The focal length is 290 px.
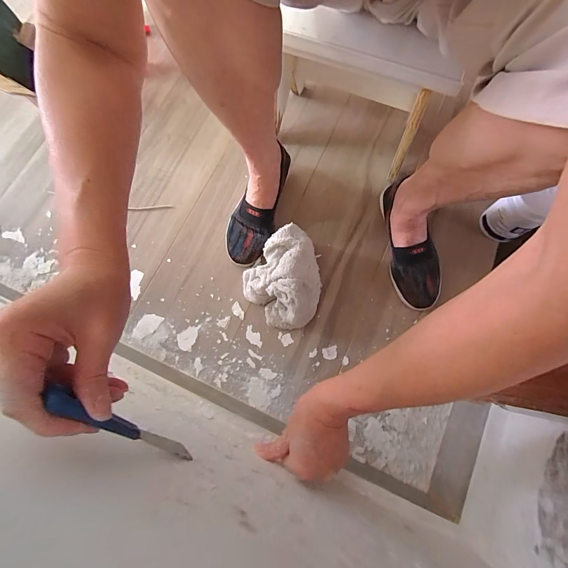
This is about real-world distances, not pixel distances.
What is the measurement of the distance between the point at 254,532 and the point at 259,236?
1.450 feet

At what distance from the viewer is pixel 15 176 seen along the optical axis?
2.179 feet

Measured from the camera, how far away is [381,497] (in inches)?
14.84

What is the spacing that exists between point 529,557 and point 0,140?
1.16 m

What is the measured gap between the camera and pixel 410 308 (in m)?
0.54

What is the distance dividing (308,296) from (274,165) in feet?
0.76

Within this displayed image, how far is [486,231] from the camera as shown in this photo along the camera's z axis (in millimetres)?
590

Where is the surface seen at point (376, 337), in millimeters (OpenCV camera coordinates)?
(172, 98, 542)

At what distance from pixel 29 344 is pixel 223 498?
178 mm

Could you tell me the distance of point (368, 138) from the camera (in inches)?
26.20

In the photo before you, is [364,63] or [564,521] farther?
[364,63]

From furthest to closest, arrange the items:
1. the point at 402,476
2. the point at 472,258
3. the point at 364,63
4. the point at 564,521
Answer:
the point at 472,258 > the point at 402,476 > the point at 364,63 > the point at 564,521

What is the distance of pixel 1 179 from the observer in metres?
0.66

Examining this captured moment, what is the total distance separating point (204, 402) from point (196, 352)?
0.14m

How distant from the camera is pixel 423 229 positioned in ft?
1.72

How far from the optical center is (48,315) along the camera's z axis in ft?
0.59

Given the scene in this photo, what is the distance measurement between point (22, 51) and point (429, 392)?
3.104ft

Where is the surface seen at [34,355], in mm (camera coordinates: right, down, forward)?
(-147, 42, 173)

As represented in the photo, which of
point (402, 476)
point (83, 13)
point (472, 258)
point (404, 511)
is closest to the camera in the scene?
point (83, 13)

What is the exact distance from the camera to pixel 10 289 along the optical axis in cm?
57.9

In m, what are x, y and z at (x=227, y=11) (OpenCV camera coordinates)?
(-0.041, -0.197, 0.212)

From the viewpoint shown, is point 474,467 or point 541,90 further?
point 474,467

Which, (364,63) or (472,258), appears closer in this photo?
(364,63)
